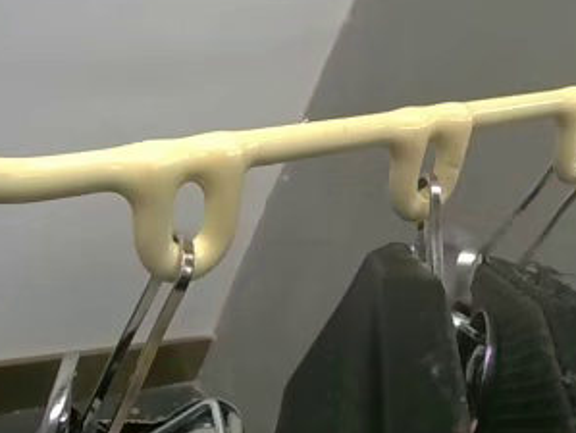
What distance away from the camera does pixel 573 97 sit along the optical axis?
133 millimetres

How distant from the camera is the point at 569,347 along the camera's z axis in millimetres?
72

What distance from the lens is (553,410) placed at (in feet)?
0.216

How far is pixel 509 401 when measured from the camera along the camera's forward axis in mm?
73

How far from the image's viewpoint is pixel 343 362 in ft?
0.233

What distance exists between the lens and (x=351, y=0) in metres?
1.006

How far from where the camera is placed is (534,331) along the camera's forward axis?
0.075m

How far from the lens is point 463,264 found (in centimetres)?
9.9
